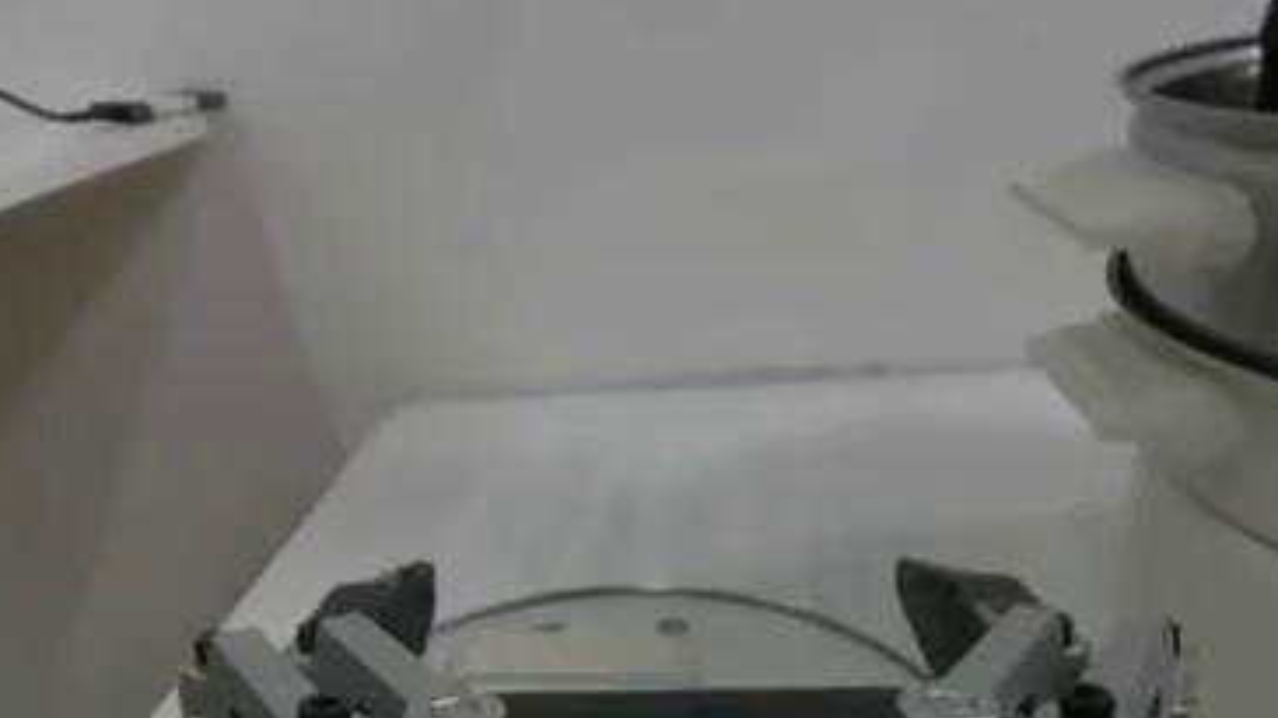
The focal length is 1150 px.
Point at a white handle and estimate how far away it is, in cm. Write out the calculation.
Location: (1125, 204)
Endpoints: (1013, 186), (1255, 222)
Size in the image = sqrt((1255 - 1013)^2 + (222 - 186)^2) = 245 px
Real size: about 7.8 cm
Depth = focal length * real size / size in the image = 1150 * 7.8 / 245 = 36.6 cm
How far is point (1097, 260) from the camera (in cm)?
71.0
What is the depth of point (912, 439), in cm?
65.0
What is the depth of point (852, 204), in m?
0.72
